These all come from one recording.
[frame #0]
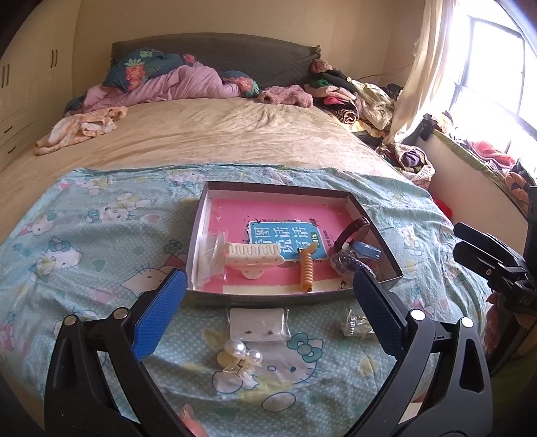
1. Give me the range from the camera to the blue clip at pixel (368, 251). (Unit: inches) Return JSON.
{"result_in": 11.4}
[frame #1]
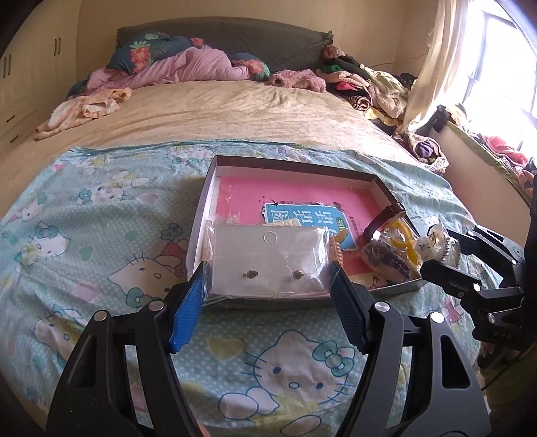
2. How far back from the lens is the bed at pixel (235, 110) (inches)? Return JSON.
{"result_in": 24.9}
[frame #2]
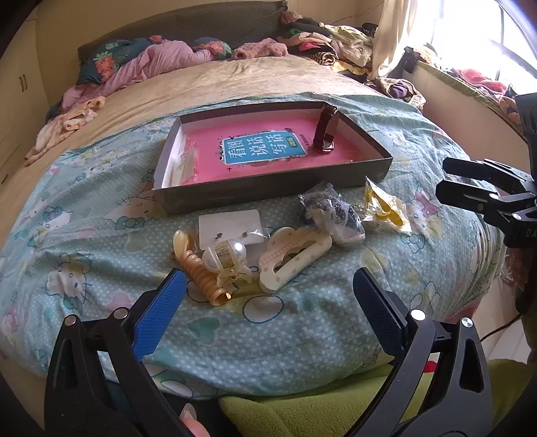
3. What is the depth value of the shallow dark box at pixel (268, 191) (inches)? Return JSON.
{"result_in": 9.0}
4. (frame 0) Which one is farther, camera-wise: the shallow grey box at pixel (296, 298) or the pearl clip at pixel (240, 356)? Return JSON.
{"result": "shallow grey box"}
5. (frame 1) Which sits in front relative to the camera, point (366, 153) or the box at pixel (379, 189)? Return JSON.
{"result": "box at pixel (379, 189)"}
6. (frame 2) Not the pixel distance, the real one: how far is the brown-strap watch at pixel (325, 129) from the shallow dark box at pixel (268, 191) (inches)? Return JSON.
{"result_in": 5.1}
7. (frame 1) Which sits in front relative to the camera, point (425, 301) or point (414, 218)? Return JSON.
{"result": "point (425, 301)"}
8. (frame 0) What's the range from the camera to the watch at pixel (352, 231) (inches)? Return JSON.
{"result_in": 11.4}
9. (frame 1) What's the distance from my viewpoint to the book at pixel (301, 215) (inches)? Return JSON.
{"result_in": 11.3}
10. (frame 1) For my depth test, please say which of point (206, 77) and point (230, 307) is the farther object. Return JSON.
{"result": "point (206, 77)"}
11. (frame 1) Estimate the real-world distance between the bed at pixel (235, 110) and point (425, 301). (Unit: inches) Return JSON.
{"result_in": 28.3}
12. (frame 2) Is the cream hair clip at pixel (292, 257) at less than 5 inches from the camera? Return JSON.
{"result": false}
